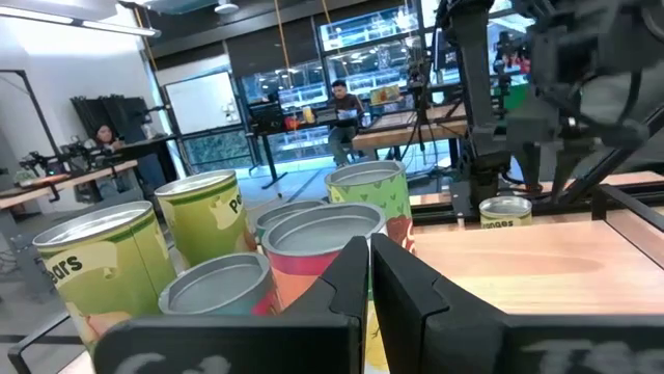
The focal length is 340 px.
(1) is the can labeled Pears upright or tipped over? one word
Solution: Upright
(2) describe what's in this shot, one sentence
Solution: A wrist-camera view in a lab shows a black gripper in front of several colorful cans by a wooden tabletop, with other robot arms and two seated people in the background.
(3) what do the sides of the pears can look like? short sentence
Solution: It has a yellow-green label with dark lettering and pictures of fruit.
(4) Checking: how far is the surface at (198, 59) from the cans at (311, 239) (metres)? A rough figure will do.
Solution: 5.1 m
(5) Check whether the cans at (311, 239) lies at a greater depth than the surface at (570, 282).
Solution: no
